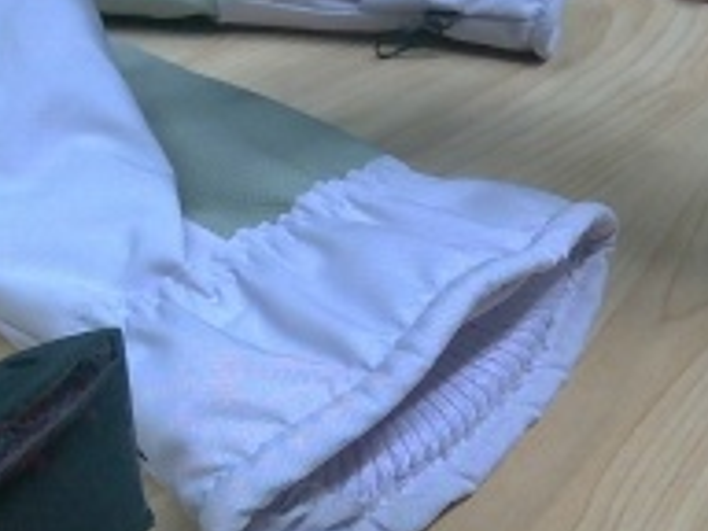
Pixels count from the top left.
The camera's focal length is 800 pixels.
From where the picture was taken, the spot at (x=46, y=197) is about 17.9 centimeters away.
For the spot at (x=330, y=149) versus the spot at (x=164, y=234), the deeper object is the spot at (x=330, y=149).
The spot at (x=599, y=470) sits 15.6 centimeters from the camera.
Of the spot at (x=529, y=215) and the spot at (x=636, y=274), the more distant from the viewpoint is the spot at (x=636, y=274).
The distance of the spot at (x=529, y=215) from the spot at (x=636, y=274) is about 5.6 centimeters.
